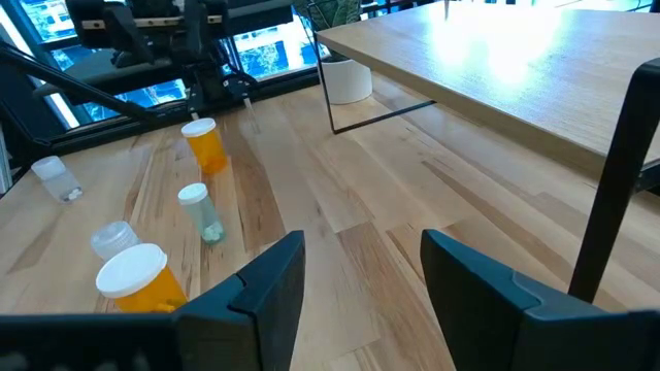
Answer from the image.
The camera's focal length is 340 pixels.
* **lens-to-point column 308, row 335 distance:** 24.3 centimeters
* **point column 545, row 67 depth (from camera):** 19.9 centimeters
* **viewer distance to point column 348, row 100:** 60.1 centimeters
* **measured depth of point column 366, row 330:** 23.9 centimeters
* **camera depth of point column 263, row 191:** 41.2 centimeters
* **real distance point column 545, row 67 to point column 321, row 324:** 22.7 centimeters
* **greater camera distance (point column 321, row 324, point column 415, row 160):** Point column 415, row 160
